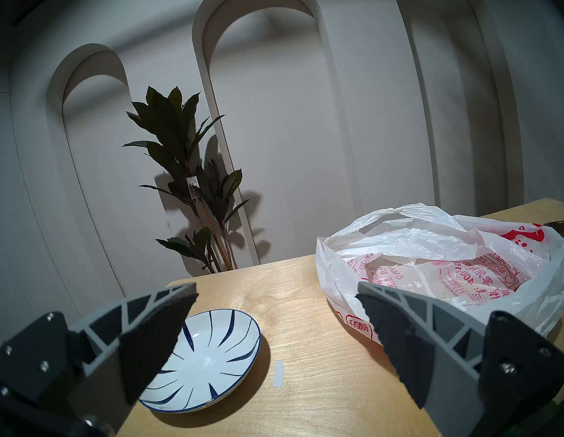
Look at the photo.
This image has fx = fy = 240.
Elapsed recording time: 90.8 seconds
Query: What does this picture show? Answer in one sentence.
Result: A robot gripper's two jaws reach over a wooden table holding a blue-striped white plate and a white plastic bag, with a leafy plant and an arched wall behind.
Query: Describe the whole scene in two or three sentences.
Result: A light wooden tabletop holds a white plate with dark blue stripes on the left and a crumpled white plastic bag with red printing on the right. The dark jaws of a gripper frame the view from both sides. Behind the table, a plant with dark green leaves stands before a pale wall with arched recesses.
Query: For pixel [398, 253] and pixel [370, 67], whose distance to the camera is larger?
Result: pixel [370, 67]
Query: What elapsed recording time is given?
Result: 90.8 seconds
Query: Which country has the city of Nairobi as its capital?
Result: Nairobi is the capital of Kenya.
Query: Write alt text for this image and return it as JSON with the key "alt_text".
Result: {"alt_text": "Gripper view of a wooden table with a striped plate and a plastic bag, in front of a pale wall with arched niches and a leafy plant"}
